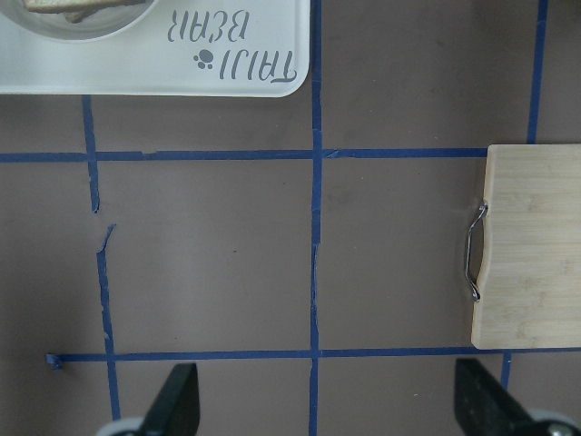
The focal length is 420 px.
> What distance separates the spot at <248, 170> from the camera in cm? Format: JSON
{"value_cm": 46.4}
> is the spot at <417, 406> further away than 75 cm from cam
Format: JSON
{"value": false}
> Distance of the spot at <256, 231> from the lens in cm? Format: JSON
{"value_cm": 47.7}
> If I'm looking through this camera, how far away is the spot at <236, 324> in cm? Format: JSON
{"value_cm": 49.9}
> what is distance between the spot at <473, 166> and the spot at <417, 406>
In cm, please. Format: JSON
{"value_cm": 30.1}
> Let me know the depth of the spot at <36, 207>. In cm, please. Format: JSON
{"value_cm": 46.1}
> please estimate depth for the spot at <28, 205>
In cm, please. Format: JSON
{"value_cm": 46.1}
> Not the pixel distance, the real one: how far is the spot at <236, 324> from the spot at <36, 207> in cm? Format: JSON
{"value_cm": 25.7}
